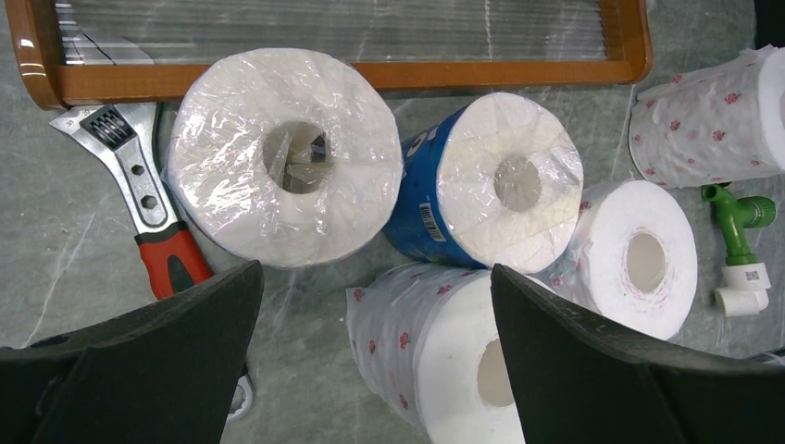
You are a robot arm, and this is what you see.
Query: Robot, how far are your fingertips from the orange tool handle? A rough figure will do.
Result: 16 cm
